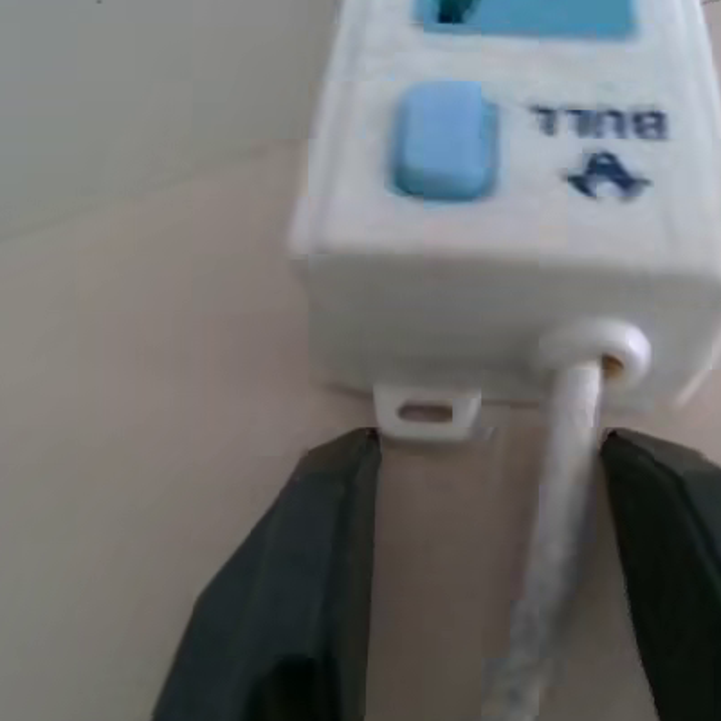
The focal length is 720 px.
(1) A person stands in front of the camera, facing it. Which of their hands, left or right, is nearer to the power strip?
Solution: left
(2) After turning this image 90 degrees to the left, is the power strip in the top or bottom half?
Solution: top
